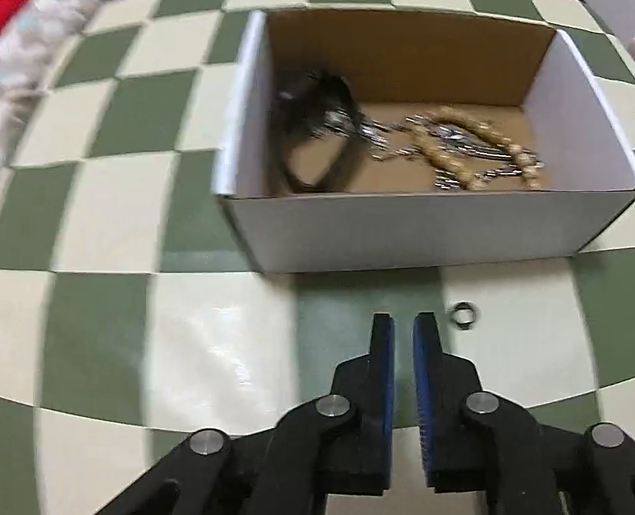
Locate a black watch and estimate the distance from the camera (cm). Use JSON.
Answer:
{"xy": [314, 140], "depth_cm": 22.6}

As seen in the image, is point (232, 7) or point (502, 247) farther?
point (232, 7)

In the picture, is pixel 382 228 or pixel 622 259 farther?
pixel 622 259

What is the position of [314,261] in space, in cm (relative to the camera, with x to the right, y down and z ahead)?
(-0.1, 0.2, 18.4)

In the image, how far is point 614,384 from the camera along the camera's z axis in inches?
6.31

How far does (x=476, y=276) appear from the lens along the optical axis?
0.625ft

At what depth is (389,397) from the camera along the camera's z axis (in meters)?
0.087

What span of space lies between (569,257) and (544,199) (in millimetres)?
79

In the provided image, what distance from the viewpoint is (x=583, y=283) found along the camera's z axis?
0.184 meters

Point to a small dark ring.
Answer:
[466, 315]

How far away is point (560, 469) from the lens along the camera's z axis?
59 mm

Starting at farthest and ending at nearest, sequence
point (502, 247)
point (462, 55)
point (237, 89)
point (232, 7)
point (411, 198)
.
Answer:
point (232, 7)
point (462, 55)
point (502, 247)
point (237, 89)
point (411, 198)

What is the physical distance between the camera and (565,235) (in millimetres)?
166

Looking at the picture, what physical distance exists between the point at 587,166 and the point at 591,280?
0.064 meters

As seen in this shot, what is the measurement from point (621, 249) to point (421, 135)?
0.140 m

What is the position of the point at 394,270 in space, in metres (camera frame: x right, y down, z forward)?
(0.037, 0.006, 0.194)

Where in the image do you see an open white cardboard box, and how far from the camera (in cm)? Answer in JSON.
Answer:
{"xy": [433, 226], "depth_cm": 15.5}

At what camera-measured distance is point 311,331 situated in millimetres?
185

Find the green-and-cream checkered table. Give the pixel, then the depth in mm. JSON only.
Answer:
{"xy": [115, 352], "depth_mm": 184}

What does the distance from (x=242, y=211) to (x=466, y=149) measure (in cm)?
14.2

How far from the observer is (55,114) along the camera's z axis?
10.01 inches
